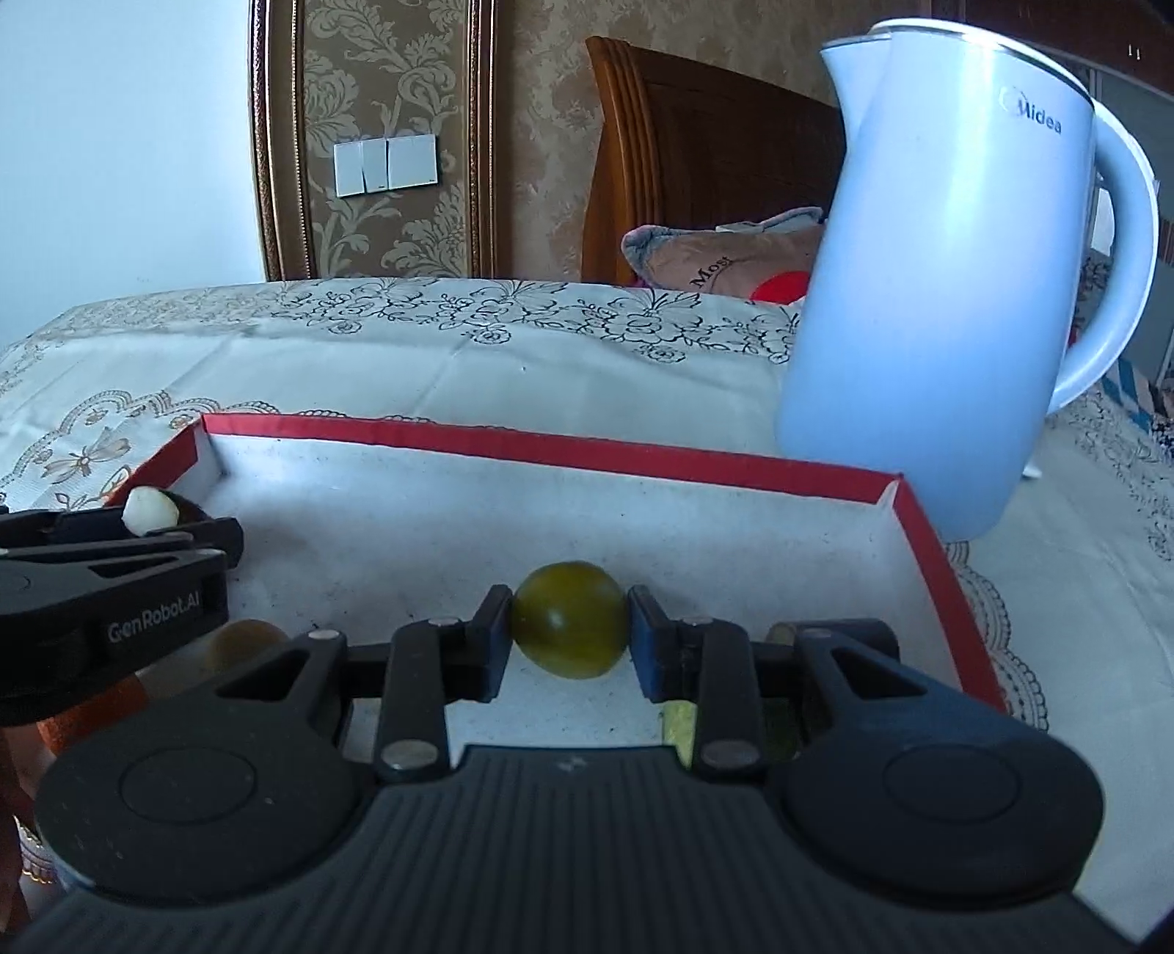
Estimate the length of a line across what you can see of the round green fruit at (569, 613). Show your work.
True span ~ 3.0 cm
Edges: (569, 561), (569, 679)
Apparent span = 679 - 561 = 118 px
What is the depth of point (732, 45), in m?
1.034
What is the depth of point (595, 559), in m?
0.197
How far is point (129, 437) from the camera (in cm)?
26.0
